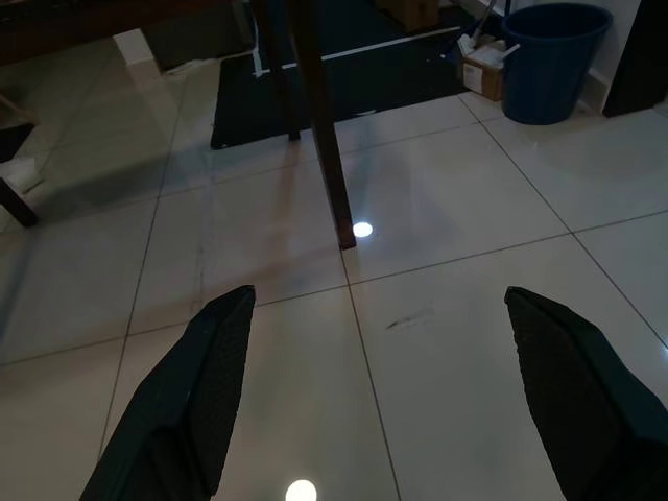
sensor-to-pixel (151, 271) distance: 116.7cm
nearer item, pixel (318, 95) vs pixel (213, 308): pixel (213, 308)
distance from camera to pixel (386, 313): 94.5cm
pixel (409, 420) depth: 78.9cm
depth reading for pixel (446, 238): 105.4cm
pixel (603, 389) distance from viewpoint: 7.2cm
